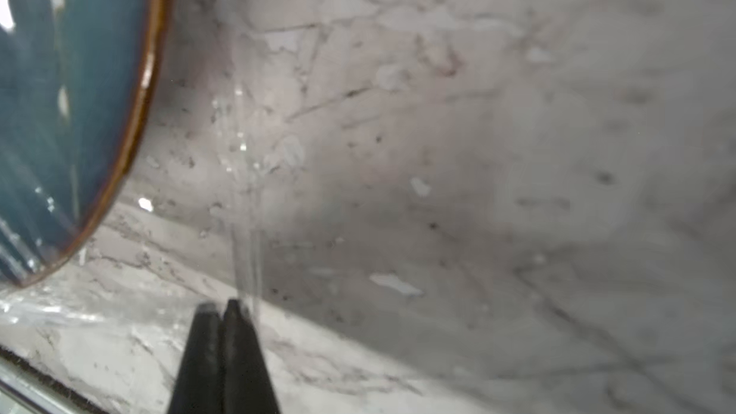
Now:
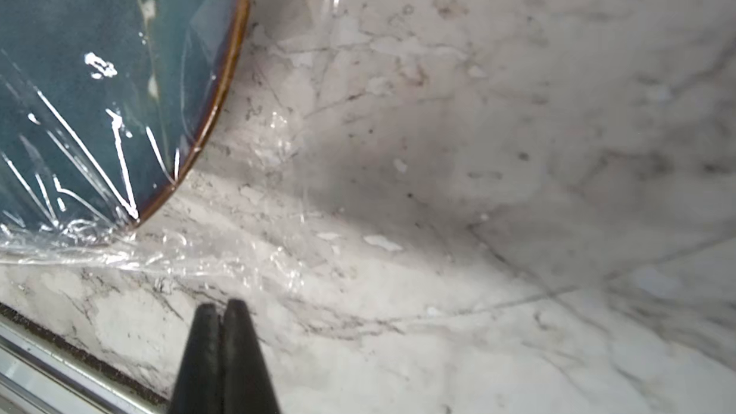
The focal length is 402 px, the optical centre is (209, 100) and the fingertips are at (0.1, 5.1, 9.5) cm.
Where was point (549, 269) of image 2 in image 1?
[632, 332]
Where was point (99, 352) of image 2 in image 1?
[65, 379]
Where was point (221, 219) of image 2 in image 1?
[187, 245]
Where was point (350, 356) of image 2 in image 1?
[352, 412]
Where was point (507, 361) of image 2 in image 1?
out of view
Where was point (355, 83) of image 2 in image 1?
[356, 73]
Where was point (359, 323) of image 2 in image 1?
[364, 377]
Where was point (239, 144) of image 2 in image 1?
[204, 154]
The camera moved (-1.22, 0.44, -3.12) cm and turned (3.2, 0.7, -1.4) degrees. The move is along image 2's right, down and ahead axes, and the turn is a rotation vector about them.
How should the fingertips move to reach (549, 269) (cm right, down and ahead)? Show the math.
Same point in image 1: (632, 332)
Lens distortion: small
Corrected for the turn = (632, 332) rotated by (-3.2, -0.7, 1.4) degrees = (630, 370)
Disparity in y = 370 - 269 = 101 px
Pixels from centre = 370 - 100 = 270 px
Depth = (focal length · move down - pixels from centre · move ahead) / disparity = (402 · 0.44 - 270 · (-3.12)) / 101 = (176.88 - (-842.4)) / 101 = 1019.28 / 101 = 10.1 cm
Right of the camera ≈ 8.6 cm
Down from the camera ≈ 4.0 cm
Offset = (right, down, depth) - fingertips = (8.6, 4.0, 10.1) - (0.1, 5.1, 9.5) = (8.5, -1.1, 0.6) cm
Is that point where the fingertips would close? no
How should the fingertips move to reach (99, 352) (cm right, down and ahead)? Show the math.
Same point in image 1: (65, 379)
Lens distortion: small
Corrected for the turn = (65, 379) rotated by (-3.2, -0.7, 1.4) degrees = (46, 411)
Disparity in y = 411 - 352 = 59 px
Pixels from centre = 411 - 100 = 311 px
Depth = (focal length · move down - pixels from centre · move ahead) / disparity = (402 · 0.44 - 311 · (-3.12)) / 59 = (176.88 - (-970.32)) / 59 = 1147.2 / 59 = 19.4 cm
Right of the camera ≈ -5.4 cm
Down from the camera ≈ 11.3 cm
Offset = (right, down, depth) - fingertips = (-5.4, 11.3, 19.4) - (0.1, 5.1, 9.5) = (-5.5, 6.2, 9.9) cm
Is that point where the fingertips would close? no
